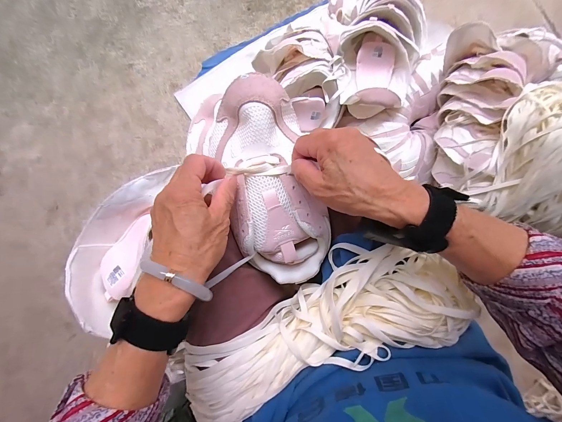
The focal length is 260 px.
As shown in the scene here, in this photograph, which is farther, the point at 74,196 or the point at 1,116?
the point at 1,116

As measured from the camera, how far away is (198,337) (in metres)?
0.300

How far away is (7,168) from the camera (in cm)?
82.3

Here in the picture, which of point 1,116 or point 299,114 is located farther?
point 1,116

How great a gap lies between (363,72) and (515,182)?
15.52 inches

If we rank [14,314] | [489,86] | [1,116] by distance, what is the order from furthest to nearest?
[1,116] → [14,314] → [489,86]

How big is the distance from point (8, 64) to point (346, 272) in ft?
4.320

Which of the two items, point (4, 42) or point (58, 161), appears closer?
point (58, 161)

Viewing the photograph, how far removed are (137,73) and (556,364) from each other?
112.8 cm

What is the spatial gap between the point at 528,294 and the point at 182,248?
266 mm

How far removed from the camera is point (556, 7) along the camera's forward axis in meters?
0.941

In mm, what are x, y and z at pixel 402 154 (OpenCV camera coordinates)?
(301, -139, 645)

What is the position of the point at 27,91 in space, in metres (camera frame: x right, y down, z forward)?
(-0.861, -0.407, 0.880)

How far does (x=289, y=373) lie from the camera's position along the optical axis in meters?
0.299

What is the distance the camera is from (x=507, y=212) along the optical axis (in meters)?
0.485

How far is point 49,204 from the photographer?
785 mm

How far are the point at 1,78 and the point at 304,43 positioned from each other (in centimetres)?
104.3

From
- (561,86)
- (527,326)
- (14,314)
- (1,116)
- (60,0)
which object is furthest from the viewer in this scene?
(60,0)

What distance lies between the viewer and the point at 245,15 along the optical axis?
0.919m

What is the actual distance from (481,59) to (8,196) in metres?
1.330

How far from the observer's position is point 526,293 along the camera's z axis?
7.58 inches

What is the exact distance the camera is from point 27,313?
74.0 cm

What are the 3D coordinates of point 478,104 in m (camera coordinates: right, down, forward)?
(0.408, -0.220, 0.534)
